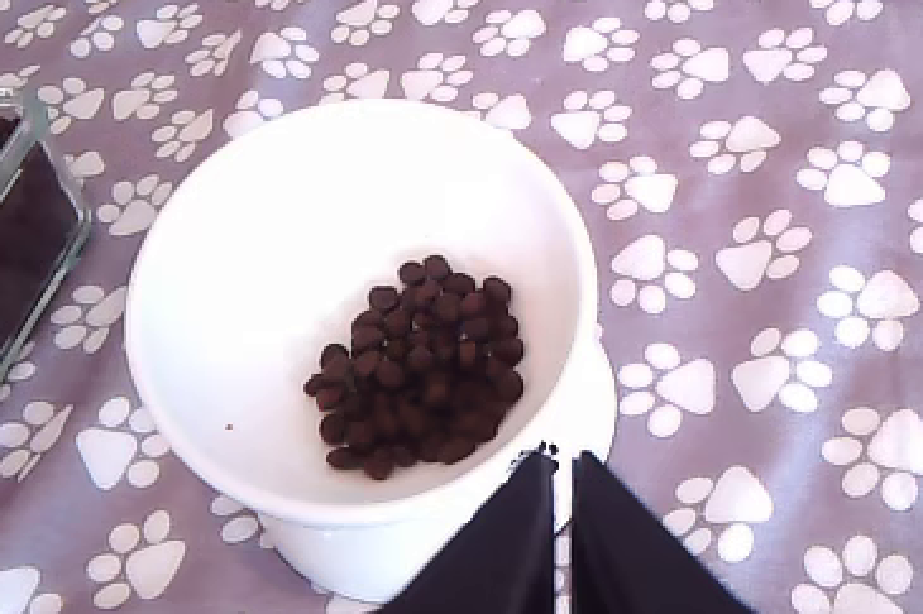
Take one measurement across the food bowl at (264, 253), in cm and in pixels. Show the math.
Physical size ≈ 12.8 cm
Opposite edges: (182, 457), (567, 195)
Size in pixels = √((567 − 182)² + (457 − 195)²) = 466 px
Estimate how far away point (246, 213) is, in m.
0.348
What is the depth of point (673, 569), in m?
0.099
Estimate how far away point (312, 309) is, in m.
0.356
